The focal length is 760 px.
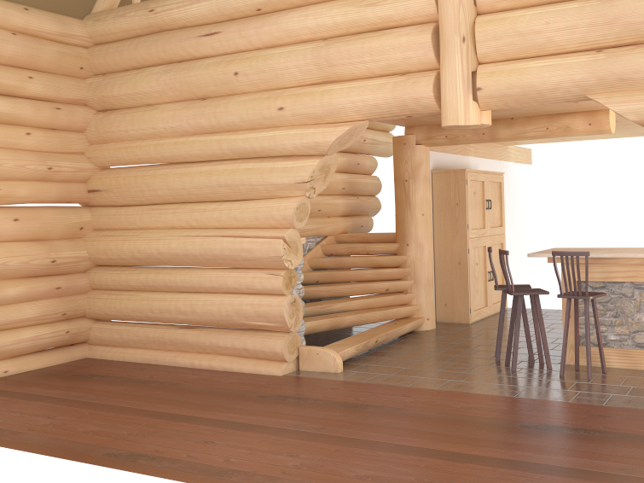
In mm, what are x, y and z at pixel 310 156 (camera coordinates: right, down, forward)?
(-131, -942, 8384)

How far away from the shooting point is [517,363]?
338 inches

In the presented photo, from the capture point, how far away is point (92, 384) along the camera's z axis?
8437mm

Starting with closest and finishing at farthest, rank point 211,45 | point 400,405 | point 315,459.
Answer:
point 315,459, point 400,405, point 211,45

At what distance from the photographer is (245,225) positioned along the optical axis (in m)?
8.84

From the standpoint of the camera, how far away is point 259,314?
28.1ft

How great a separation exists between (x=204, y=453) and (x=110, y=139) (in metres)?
5.26

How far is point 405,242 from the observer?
36.8ft

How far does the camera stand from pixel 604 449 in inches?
216

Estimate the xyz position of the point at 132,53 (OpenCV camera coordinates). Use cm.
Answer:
(-237, -236, 955)

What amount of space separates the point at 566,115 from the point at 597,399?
4440 mm

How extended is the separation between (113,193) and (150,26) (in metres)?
2.17

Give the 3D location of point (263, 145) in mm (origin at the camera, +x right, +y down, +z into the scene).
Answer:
(-649, -1078, 8509)

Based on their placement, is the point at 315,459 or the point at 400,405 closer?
the point at 315,459

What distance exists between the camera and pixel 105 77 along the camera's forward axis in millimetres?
9829

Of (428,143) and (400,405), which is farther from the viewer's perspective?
(428,143)

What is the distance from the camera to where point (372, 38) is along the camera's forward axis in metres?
7.70

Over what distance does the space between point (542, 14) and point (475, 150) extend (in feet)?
22.7

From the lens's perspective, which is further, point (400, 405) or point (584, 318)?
point (584, 318)

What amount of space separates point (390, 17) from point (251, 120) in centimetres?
199

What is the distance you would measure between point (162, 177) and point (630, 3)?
18.6ft

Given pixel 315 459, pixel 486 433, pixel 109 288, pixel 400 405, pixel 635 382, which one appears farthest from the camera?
pixel 109 288

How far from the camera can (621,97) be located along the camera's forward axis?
6471 millimetres
